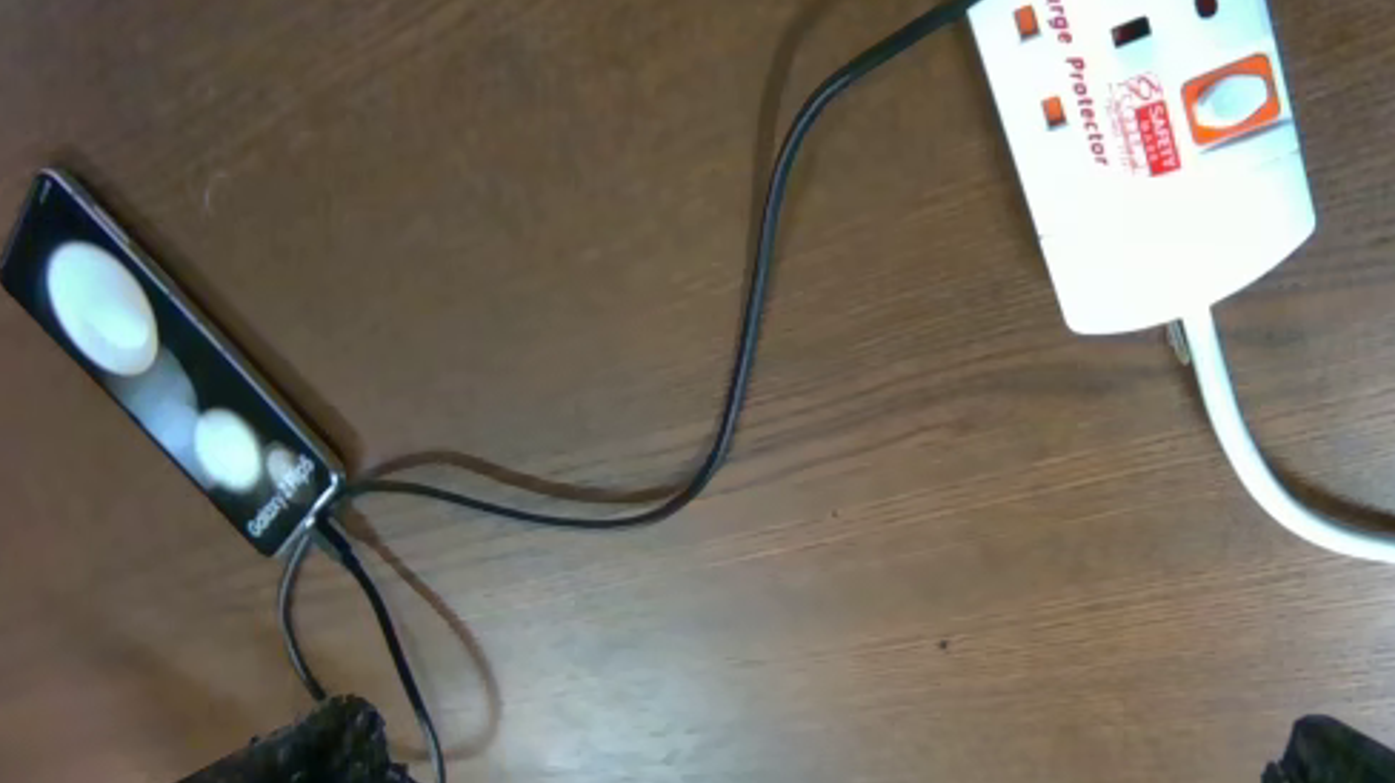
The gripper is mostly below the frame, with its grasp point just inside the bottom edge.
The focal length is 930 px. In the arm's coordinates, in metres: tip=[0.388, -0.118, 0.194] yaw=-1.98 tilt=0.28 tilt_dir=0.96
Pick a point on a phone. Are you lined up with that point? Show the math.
Phone: pixel (121, 318)
Spot straight below the gripper: (1026, 294)
Offset right in the image ~ -0.360 m
Offset up in the image ~ -0.035 m
Image right, in the arm's axes = (cos(yaw), sin(yaw)) = (cos(-1.98), sin(-1.98)) = (-0.398, -0.917)
Image up, in the arm's axes = (-sin(yaw), cos(yaw)) = (0.917, -0.398)
Move = offset right * image right + offset up * image up = -0.360 * (-0.398, -0.917) + (-0.035) * (0.917, -0.398) = (0.111, 0.344) m
New position = tip + move = (0.388, -0.118) + (0.111, 0.344) = (0.499, 0.226) m
Distance to move = sqrt(0.111**2 + 0.344**2) = 0.361 m
Lined up (within 0.02 m)? 0.361 >= 0.02, so no
